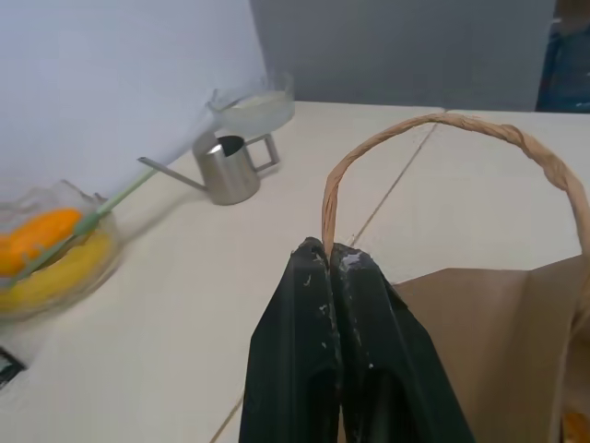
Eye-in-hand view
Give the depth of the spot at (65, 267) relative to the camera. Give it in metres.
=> 0.421 metres
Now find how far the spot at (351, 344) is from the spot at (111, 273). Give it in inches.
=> 17.6 inches
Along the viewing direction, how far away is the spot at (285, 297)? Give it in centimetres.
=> 7.2 centimetres
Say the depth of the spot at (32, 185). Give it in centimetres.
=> 53.5 centimetres
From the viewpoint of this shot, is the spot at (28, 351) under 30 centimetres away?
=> no
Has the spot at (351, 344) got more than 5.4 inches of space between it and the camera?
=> no
